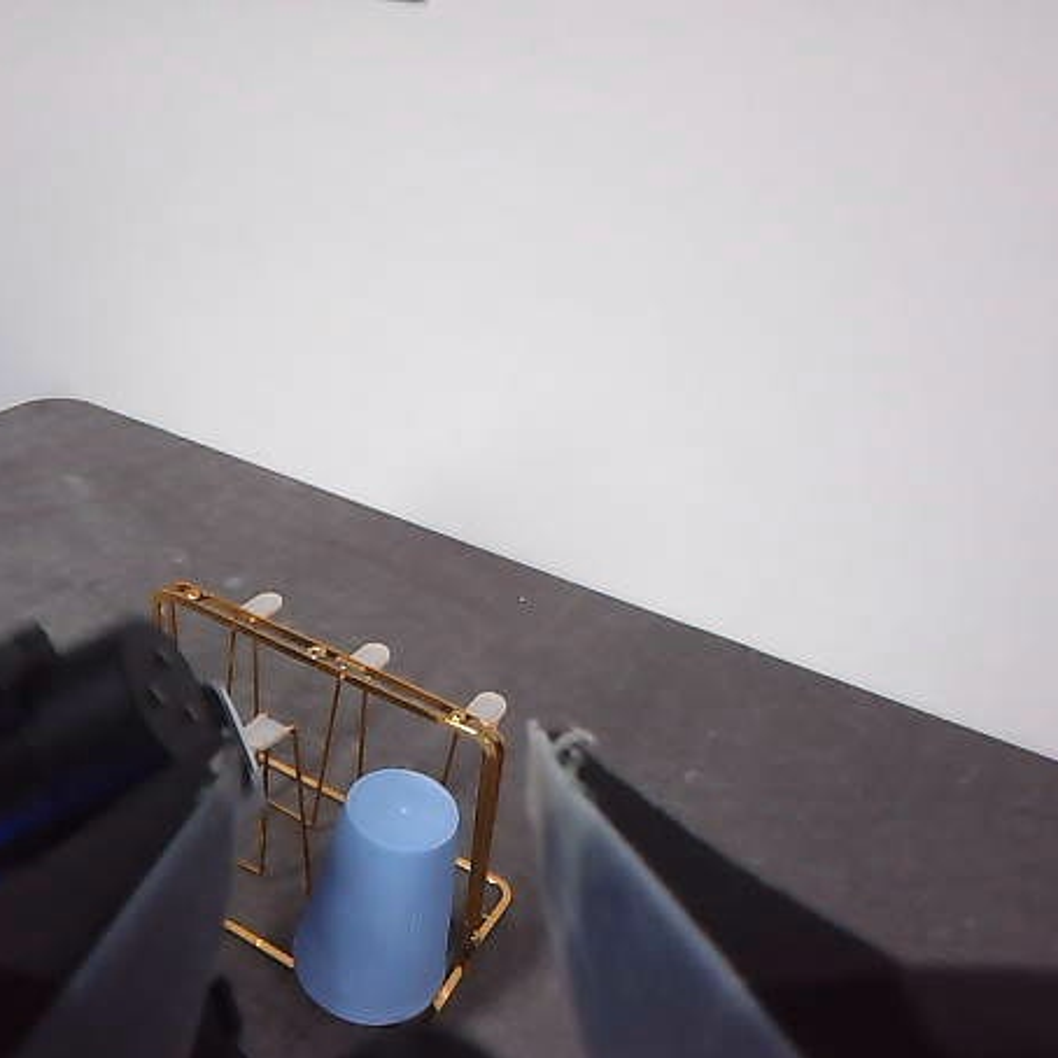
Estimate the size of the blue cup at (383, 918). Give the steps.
Real span ≈ 12.7 cm
Endpoints: (346, 1019), (435, 781)
Apparent span = sqrt((435 - 346)^2 + (1019 - 781)^2) = 254 px
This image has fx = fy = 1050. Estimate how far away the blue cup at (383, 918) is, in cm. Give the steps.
Depth = focal length * real span / apparent span = 1050 * 12.7 / 254 = 52.5 cm
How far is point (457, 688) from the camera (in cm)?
82.4
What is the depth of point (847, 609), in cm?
85.5
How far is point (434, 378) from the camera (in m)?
0.96
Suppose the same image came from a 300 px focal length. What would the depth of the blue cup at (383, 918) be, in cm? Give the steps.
Depth = focal length * real span / apparent span = 300 * 12.7 / 254 = 15.0 cm
